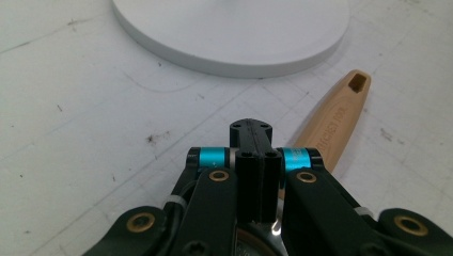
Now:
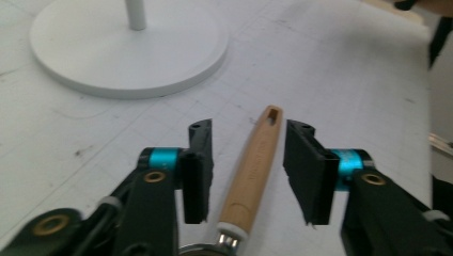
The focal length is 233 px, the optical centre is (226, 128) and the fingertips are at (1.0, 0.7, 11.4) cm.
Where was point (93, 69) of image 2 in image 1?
[178, 30]
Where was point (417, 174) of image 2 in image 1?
out of view
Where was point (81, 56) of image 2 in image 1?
[165, 11]
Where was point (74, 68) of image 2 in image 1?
[155, 25]
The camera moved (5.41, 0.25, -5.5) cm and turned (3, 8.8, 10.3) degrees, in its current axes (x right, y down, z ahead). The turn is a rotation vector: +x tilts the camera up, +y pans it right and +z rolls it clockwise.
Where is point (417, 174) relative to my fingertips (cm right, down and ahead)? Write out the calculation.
Same point in image 1: out of view, so can't triangulate
Estimated depth ≈ 20.9 cm
Right of the camera ≈ 17.3 cm
Down from the camera ≈ 4.2 cm
Offset = (right, down, depth) − fingertips = (17.3, 4.2, 20.9) − (1.0, 0.7, 11.4) = (16.3, 3.5, 9.5) cm
Between the fingers? no
